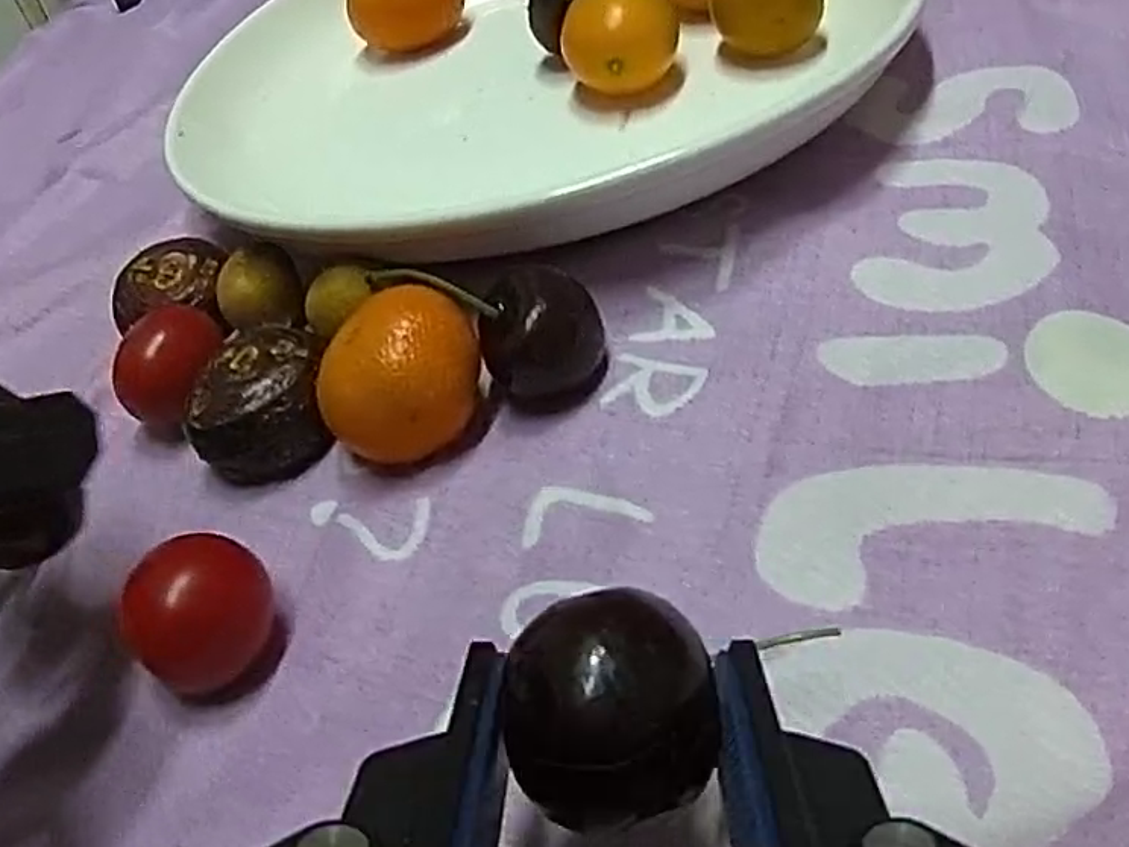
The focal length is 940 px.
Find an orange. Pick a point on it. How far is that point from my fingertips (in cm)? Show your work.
Where the fingertips would meet: pixel (627, 693), depth ≈ 12.9 cm
Orange: pixel (399, 372), depth ≈ 18.7 cm
Ahead = object depth - fingertip depth = 18.7 - 12.9 = 5.8 cm
Right of the fingertips ≈ -4.6 cm
Down from the fingertips ≈ -4.9 cm
Distance = sqrt(ahead^2 + right^2 + down^2) = sqrt(5.8^2 + (-4.6)^2 + (-4.9)^2) = 8.9 cm
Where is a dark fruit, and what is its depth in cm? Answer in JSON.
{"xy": [610, 729], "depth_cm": 10.1}
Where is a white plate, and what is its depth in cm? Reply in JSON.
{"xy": [331, 146], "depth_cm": 29.4}
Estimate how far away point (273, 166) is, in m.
0.291
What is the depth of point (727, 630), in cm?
16.3
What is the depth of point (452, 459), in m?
0.203
